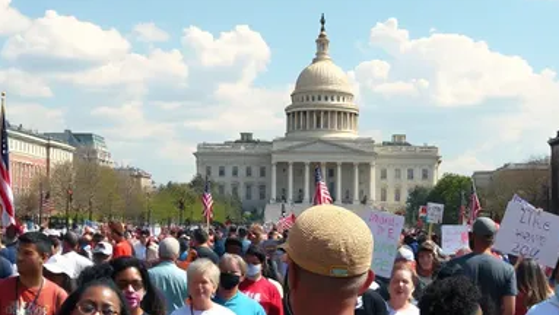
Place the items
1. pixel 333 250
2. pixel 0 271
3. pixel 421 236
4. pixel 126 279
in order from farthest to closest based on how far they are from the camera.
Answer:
pixel 421 236
pixel 0 271
pixel 126 279
pixel 333 250

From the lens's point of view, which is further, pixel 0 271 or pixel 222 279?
pixel 0 271

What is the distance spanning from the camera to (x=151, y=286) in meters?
6.59

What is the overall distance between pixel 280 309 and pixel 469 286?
4.98 metres

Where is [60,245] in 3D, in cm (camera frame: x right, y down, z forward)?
(-302, 122, 1312)

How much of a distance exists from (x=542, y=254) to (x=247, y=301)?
3.96 meters

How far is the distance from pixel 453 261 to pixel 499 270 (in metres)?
0.78

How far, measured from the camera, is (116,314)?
14.0 feet

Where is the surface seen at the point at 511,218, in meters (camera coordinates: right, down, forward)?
(2.53, 0.66, 10.25)

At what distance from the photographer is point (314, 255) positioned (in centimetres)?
258

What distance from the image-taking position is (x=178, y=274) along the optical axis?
889cm

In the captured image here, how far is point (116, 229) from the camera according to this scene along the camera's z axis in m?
14.0

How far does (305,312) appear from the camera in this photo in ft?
8.55

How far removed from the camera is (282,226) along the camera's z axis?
33.7 m

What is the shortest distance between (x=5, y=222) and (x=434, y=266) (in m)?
7.51

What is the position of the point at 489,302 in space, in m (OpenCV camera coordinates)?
(1.15, 0.79, 5.13)

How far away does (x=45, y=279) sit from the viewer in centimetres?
723

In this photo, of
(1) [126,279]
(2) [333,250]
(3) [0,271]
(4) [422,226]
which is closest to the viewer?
(2) [333,250]

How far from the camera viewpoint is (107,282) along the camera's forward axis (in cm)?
444

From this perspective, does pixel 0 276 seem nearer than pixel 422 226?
Yes

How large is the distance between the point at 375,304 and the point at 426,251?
4.37 meters

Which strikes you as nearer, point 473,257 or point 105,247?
point 473,257

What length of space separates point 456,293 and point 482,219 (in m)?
4.29
